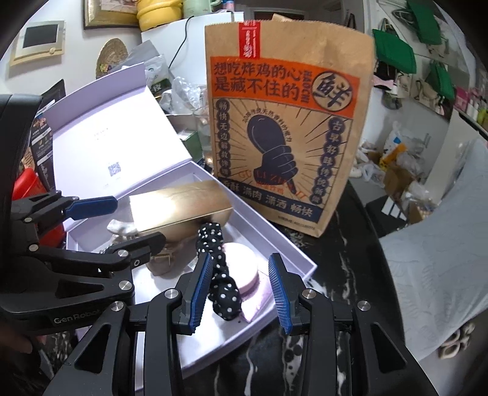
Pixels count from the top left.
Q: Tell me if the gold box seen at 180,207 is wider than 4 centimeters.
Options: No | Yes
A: Yes
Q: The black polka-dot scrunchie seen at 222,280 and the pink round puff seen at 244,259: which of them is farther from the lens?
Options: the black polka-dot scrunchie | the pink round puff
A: the pink round puff
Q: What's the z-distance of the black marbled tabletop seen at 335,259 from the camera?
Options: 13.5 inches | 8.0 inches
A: 8.0 inches
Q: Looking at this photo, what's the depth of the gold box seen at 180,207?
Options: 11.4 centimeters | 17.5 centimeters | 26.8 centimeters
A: 17.5 centimeters
